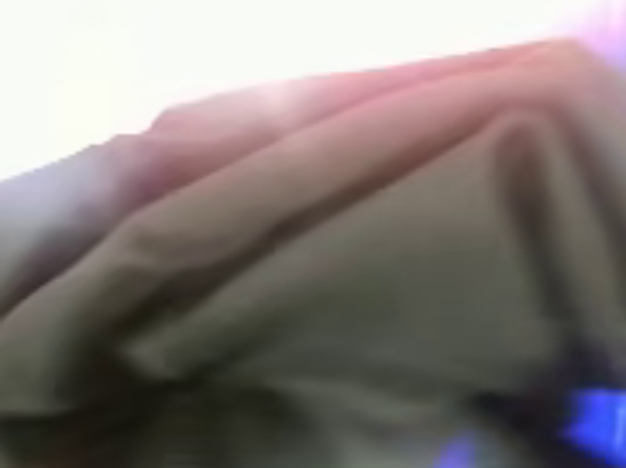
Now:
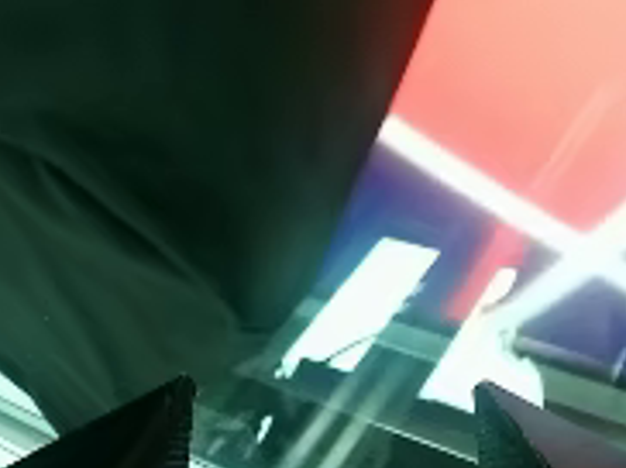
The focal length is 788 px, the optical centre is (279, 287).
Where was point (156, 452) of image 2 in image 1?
on the gripper
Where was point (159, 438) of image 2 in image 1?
on the gripper
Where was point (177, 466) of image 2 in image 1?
on the gripper
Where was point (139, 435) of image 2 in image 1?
on the gripper
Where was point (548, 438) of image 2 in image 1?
on the gripper
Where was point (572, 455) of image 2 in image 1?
on the gripper
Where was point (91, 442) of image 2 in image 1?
on the gripper
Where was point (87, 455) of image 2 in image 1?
on the gripper
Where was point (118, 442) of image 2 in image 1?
on the gripper
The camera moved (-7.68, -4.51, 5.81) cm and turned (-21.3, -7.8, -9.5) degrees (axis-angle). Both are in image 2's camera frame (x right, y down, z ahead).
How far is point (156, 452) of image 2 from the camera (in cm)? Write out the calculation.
Match in image 1: it moves with the camera, so can't triangulate
Depth by eye ≈ 14.1 cm
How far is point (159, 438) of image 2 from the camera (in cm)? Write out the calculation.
Match in image 1: it moves with the camera, so can't triangulate
Depth by eye ≈ 14.2 cm
